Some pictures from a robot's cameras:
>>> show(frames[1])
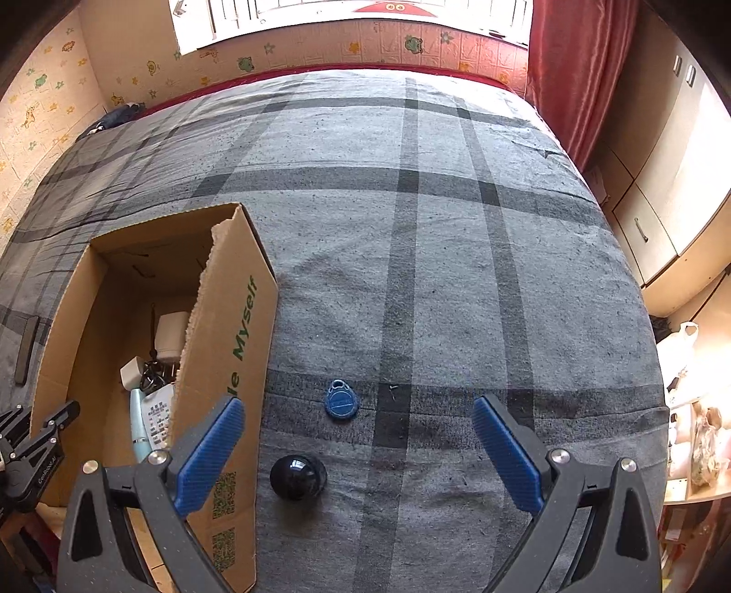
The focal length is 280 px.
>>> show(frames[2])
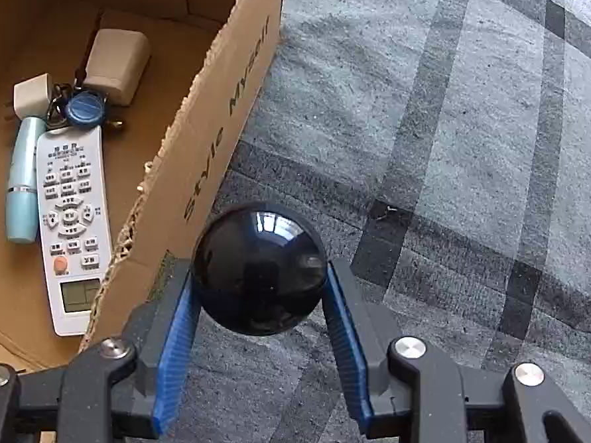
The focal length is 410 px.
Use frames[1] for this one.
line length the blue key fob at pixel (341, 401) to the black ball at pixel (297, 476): 73 millimetres.
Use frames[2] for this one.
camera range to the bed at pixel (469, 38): 315 millimetres.
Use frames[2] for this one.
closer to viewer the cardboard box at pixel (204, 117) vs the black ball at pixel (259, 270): The black ball.
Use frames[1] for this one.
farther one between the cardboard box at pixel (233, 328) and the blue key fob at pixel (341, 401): The blue key fob.
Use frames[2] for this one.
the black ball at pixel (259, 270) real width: 36 millimetres.
